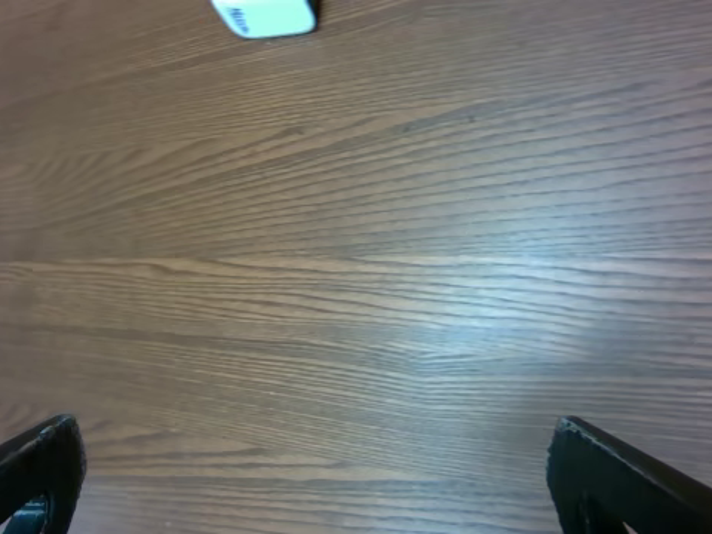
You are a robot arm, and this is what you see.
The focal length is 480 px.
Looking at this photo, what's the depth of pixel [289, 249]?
Around 42.3cm
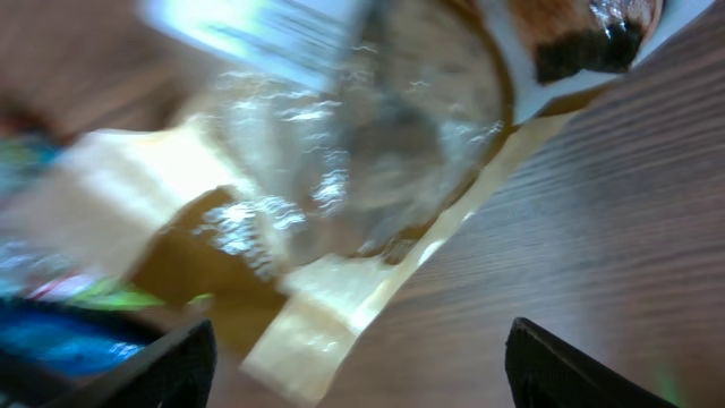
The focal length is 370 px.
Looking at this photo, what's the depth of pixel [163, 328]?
Around 32.3cm
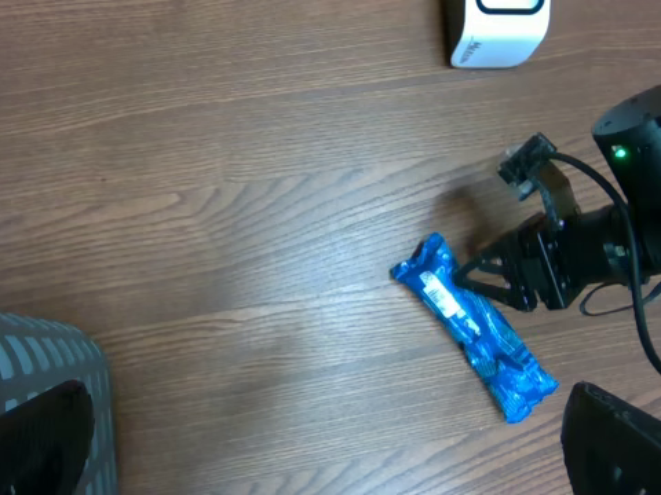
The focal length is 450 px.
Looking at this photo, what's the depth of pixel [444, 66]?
Around 50.0cm
